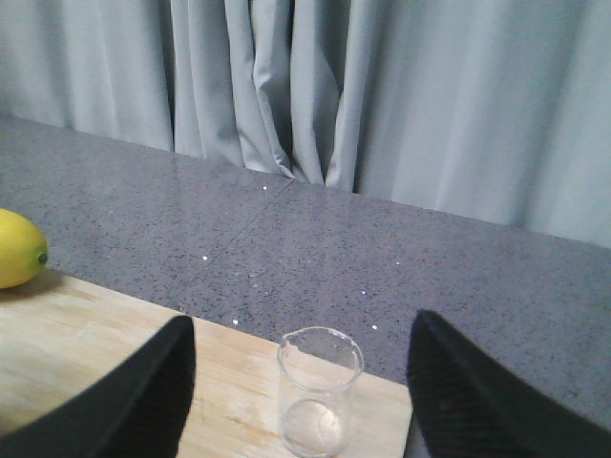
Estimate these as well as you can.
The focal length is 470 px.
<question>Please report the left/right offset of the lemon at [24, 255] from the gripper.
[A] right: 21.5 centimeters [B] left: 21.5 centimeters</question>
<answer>B</answer>
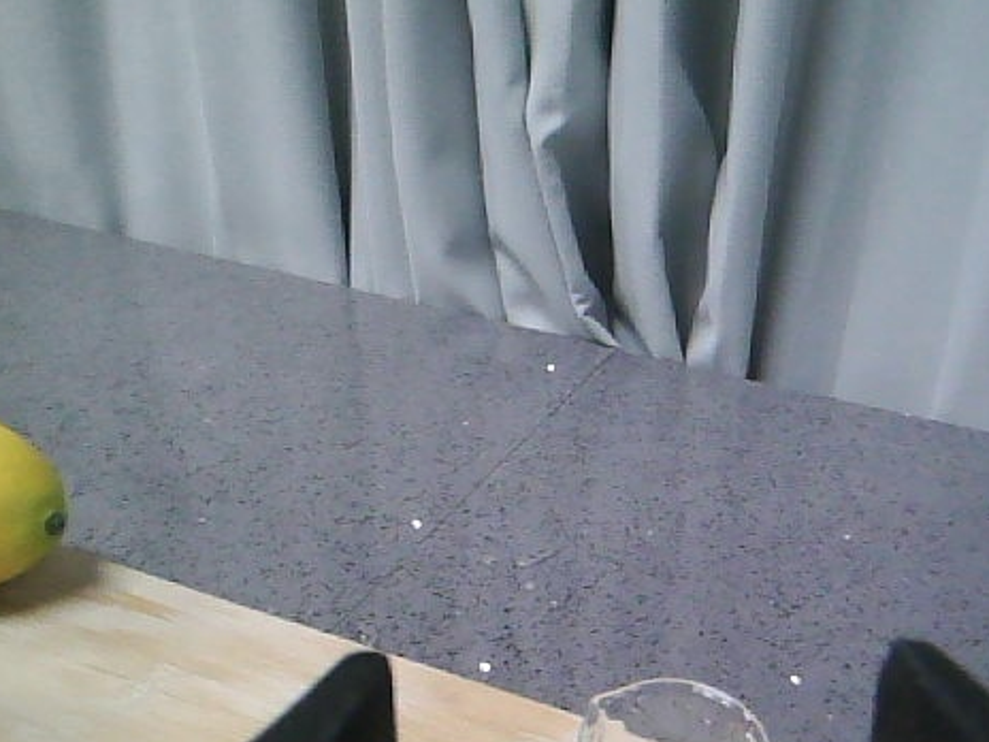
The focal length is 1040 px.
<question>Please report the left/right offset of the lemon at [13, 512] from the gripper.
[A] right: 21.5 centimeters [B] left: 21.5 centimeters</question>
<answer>B</answer>
